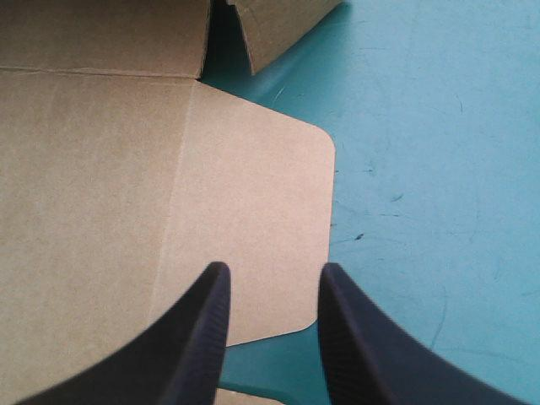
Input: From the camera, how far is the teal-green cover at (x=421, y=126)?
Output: 26 centimeters
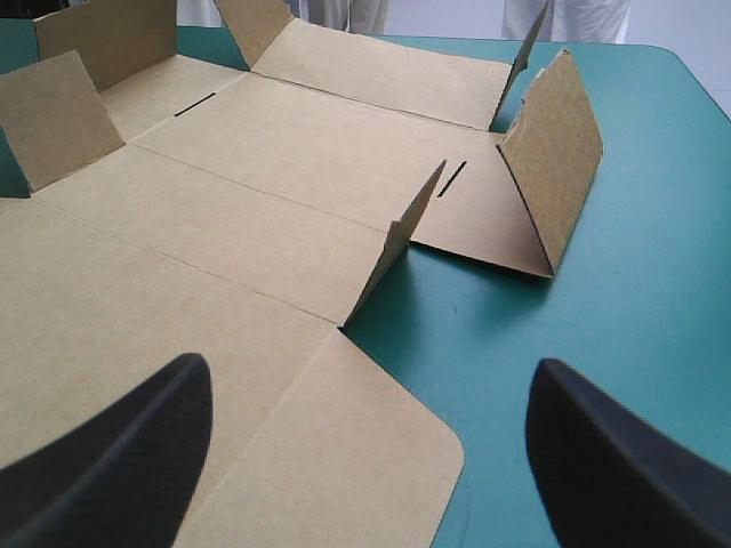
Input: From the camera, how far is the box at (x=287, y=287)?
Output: 38 centimeters
